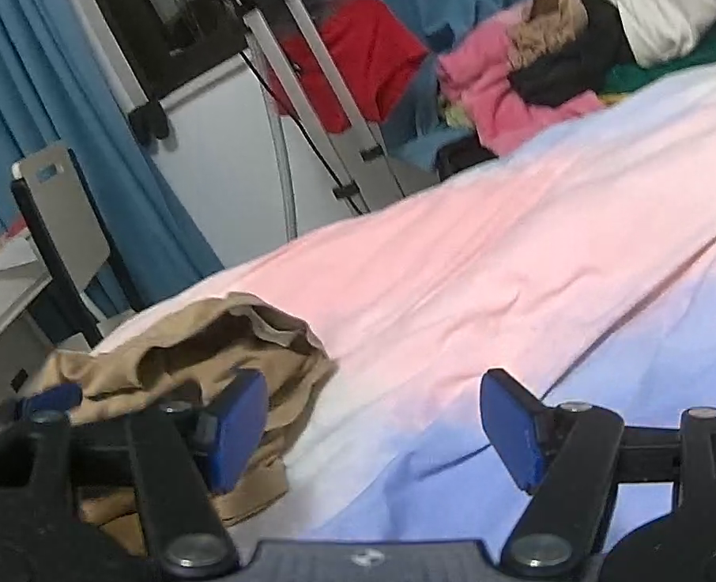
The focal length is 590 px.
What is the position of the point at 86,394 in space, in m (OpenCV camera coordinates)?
(-0.183, 0.073, 0.363)

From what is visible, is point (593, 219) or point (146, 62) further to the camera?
point (146, 62)

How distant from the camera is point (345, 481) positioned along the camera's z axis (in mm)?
322

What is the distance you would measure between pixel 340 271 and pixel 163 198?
4.183 ft

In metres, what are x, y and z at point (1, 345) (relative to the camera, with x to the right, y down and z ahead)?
(-1.159, 0.201, 1.656)

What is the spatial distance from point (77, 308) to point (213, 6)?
38.57 inches

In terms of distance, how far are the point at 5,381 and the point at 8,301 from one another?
0.46 meters

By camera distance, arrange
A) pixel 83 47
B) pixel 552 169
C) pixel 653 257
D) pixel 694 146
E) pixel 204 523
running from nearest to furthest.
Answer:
pixel 204 523 → pixel 653 257 → pixel 694 146 → pixel 552 169 → pixel 83 47

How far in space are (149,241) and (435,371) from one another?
58.66 inches

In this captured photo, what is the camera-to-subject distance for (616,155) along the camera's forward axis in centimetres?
43.6

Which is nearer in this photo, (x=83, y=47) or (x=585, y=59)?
(x=585, y=59)

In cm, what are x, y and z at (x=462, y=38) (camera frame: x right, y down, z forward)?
(24.9, -59.7, 128.5)

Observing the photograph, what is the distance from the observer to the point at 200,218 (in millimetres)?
1751

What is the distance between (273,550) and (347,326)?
41.0 centimetres

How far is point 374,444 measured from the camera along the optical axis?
13.20 inches

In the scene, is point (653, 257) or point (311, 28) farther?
point (311, 28)

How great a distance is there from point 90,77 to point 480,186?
137.6cm

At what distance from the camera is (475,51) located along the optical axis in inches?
47.70

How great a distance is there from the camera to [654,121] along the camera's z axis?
1.502 feet

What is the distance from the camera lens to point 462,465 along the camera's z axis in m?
0.30

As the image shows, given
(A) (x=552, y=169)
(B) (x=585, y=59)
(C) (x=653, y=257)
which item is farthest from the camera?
(B) (x=585, y=59)

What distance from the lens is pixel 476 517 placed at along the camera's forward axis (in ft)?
0.87

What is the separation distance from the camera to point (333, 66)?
3.821ft
